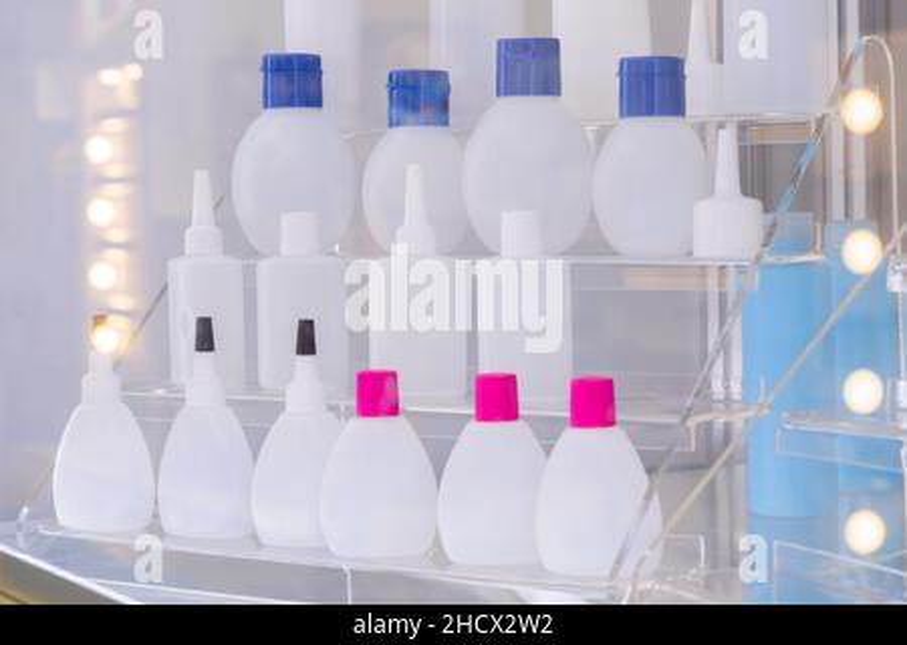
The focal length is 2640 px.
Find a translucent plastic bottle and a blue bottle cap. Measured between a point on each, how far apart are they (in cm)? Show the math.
Translucent plastic bottle: pixel (295, 456), depth ≈ 153.8 cm
Blue bottle cap: pixel (529, 67), depth ≈ 156.0 cm
Gap in the image plane ≈ 26.7 cm
Depth gap = 156.0 - 153.8 = 2.2 cm
Straight-line distance = √(gap in the image plane² + depth gap²) = √(26.7² + 2.2²) = 26.8 cm
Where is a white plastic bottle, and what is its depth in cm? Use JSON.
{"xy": [426, 325], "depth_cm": 158.8}
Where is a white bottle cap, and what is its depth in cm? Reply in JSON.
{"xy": [416, 216], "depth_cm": 158.8}
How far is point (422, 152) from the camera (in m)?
1.638
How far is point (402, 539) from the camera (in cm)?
148.7
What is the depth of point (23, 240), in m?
1.882
